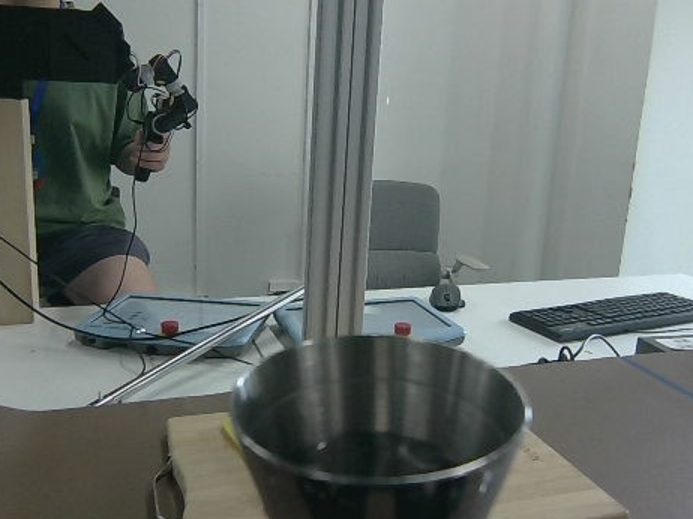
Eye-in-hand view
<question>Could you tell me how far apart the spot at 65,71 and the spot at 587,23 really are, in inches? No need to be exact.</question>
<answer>80in.</answer>
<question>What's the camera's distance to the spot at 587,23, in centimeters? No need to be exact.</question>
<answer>258cm.</answer>
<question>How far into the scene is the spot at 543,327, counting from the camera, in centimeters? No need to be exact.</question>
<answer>133cm.</answer>
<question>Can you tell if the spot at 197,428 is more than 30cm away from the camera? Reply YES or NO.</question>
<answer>YES.</answer>
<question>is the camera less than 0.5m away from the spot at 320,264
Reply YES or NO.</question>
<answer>NO.</answer>
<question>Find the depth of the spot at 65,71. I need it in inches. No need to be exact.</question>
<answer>46in.</answer>
